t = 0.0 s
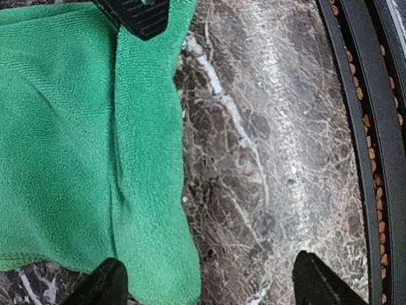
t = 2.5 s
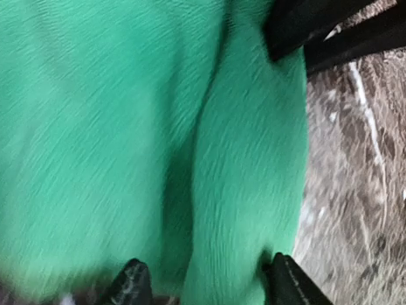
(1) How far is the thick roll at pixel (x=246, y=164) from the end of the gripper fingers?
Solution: 1.5 inches
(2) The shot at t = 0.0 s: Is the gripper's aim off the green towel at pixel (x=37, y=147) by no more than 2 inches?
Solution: No
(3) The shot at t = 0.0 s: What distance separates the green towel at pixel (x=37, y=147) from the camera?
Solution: 5.7 inches
